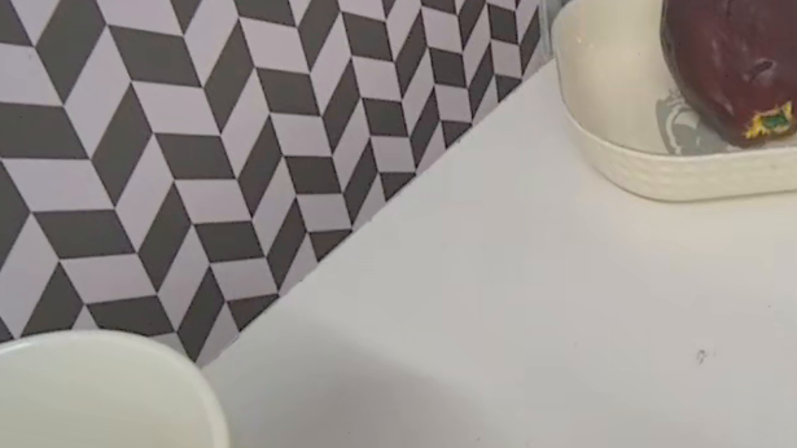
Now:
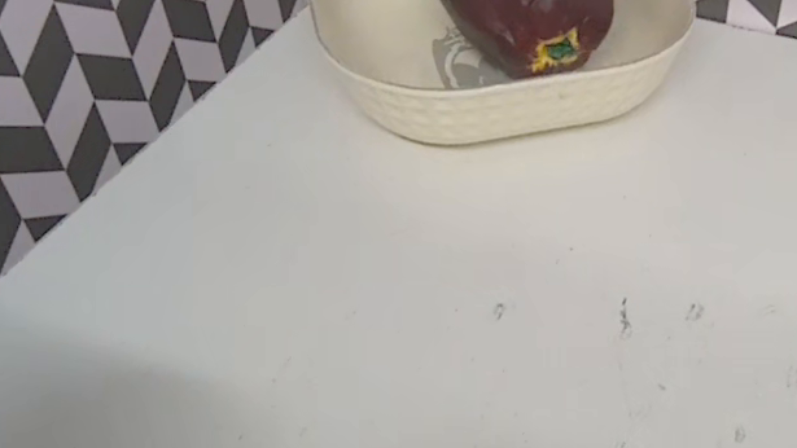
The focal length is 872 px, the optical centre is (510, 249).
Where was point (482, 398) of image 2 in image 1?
[691, 427]
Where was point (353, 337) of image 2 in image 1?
[581, 361]
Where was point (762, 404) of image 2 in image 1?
out of view
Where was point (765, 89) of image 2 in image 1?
out of view
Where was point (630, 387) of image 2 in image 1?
out of view
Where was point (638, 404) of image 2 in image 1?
out of view
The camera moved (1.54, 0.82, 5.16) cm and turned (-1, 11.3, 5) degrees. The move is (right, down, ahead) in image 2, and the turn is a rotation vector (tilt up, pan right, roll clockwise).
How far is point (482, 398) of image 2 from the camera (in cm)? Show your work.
Same point in image 1: (691, 427)
Lens distortion: small, but non-square pixels can throw off triangulation
Depth ≈ 26.6 cm
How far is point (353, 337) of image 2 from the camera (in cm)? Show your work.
Same point in image 1: (581, 361)
Lens distortion: small
With the camera's turn undone = (581, 361) rotated by (1, -11.3, -5) degrees = (418, 347)
Disparity in x = 418 - 353 = 65 px
Pixels from centre = 418 - 510 = -92 px
Depth = (focal length · move right - pixels from centre · move ahead) / disparity = (872 · 1.54 - (-92) · 5.16) / 65 = (1342.88 - (-474.72)) / 65 = 1817.6 / 65 = 28.0 cm
